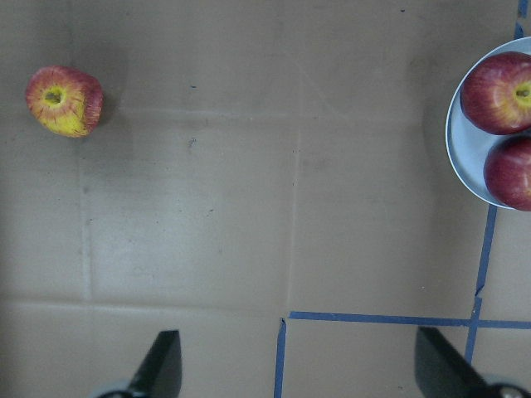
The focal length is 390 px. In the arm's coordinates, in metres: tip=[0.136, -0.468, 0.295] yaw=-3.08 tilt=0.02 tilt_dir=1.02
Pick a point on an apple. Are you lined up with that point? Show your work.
Apple: pixel (63, 95)
Where the gripper would land: (282, 218)
Error right in the picture ≈ -0.213 m
Error up in the picture ≈ 0.137 m
Picture right, in the arm's axes = (cos(yaw), sin(yaw)) = (cos(-3.08), sin(-3.08)) = (-0.998, -0.062)
Picture up, in the arm's axes = (-sin(yaw), cos(yaw)) = (0.062, -0.998)
Move = error right * picture right + error up * picture up = -0.213 * (-0.998, -0.062) + 0.137 * (0.062, -0.998) = (0.221, -0.124) m
Target = tip + move = (0.136, -0.468) + (0.221, -0.124) = (0.357, -0.592) m
Distance to move = sqrt(0.221^2 + (-0.124)^2) = 0.253 m
Lined up (within 0.02 m)? 0.253 >= 0.02, so no
